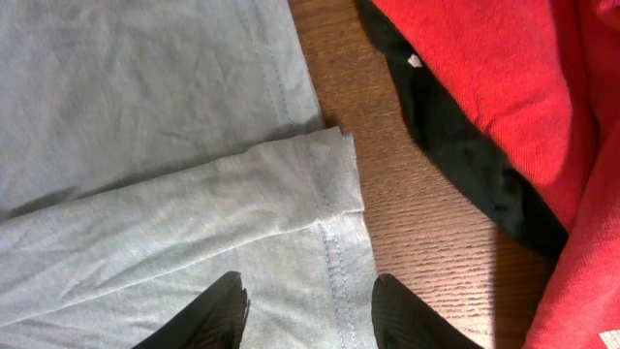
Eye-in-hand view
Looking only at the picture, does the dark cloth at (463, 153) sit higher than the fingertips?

Yes.

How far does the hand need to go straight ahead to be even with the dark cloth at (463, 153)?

Approx. 5.1 centimetres.

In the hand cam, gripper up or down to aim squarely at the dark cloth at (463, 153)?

That's a move up.

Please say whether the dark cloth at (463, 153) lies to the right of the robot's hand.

yes

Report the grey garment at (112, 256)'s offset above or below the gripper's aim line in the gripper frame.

Move the gripper 3.4 centimetres down.

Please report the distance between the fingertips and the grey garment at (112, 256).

My estimate: 12.0 centimetres.

